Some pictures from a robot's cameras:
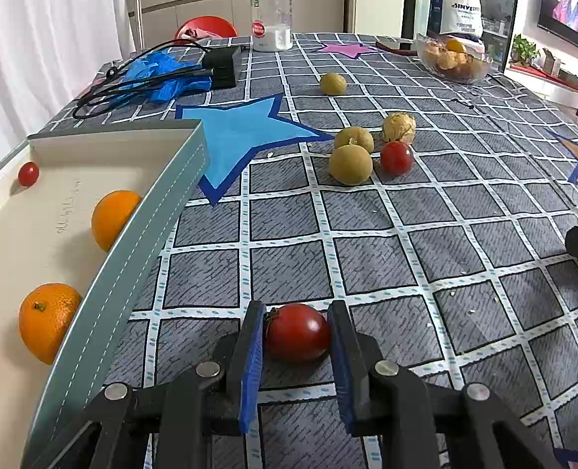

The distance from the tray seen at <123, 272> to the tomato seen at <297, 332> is 80 millimetres.
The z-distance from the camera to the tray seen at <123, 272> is 121 millimetres.
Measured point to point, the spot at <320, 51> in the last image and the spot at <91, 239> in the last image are 449 millimetres apart.
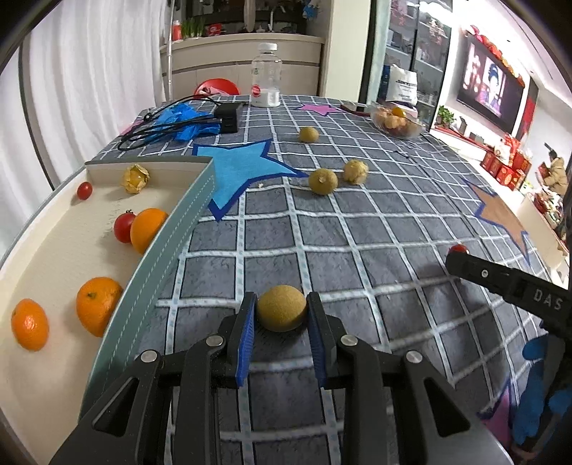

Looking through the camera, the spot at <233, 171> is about 227 millimetres away.
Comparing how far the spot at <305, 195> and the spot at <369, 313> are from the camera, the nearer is the spot at <369, 313>.
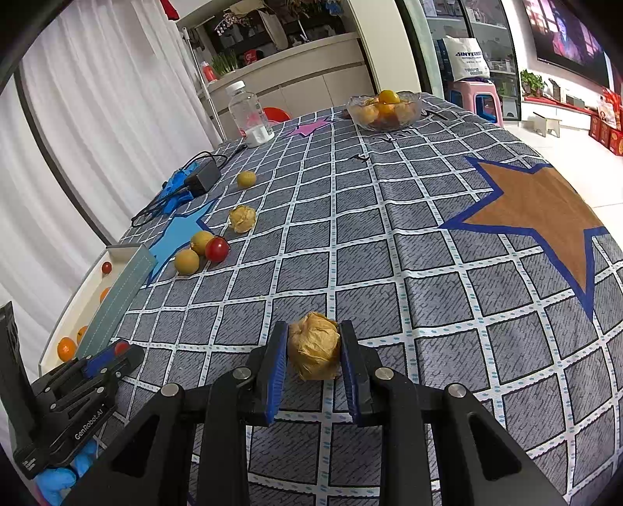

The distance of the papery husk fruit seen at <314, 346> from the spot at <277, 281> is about 81 millimetres.
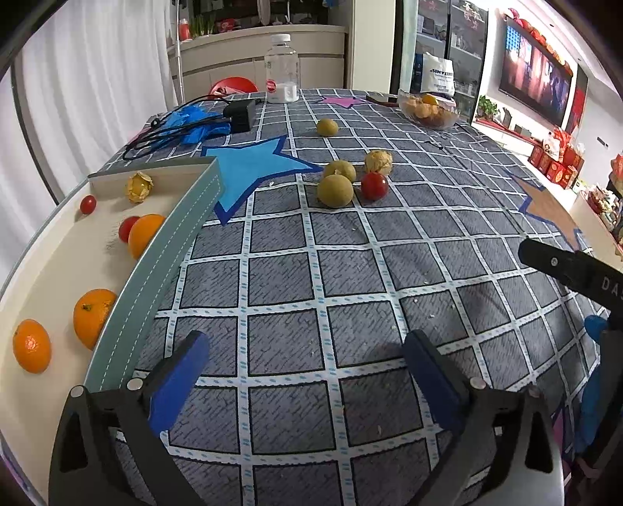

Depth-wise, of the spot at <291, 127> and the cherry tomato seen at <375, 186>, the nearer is the cherry tomato seen at <375, 186>.
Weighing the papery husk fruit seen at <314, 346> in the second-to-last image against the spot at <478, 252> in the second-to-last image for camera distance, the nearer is the papery husk fruit seen at <314, 346> in the second-to-last image.
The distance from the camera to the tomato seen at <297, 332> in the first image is 104 millimetres.
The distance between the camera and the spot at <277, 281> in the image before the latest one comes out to 173 millimetres.
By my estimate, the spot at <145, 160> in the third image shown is 795 millimetres from the camera.
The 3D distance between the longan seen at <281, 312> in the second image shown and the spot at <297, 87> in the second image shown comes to 1644 millimetres.
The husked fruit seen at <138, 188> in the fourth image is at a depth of 180 millimetres.
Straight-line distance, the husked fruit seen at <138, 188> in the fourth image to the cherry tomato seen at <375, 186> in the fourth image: 215 millimetres.
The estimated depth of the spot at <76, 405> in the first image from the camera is 84 millimetres.
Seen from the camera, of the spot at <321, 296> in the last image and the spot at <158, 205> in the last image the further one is the spot at <158, 205> in the last image.
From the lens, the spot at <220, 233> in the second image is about 167 millimetres away.
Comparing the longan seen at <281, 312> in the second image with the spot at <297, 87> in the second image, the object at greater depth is the spot at <297, 87> in the second image.
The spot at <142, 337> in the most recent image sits 109 millimetres from the camera.
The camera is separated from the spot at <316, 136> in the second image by 285 millimetres.
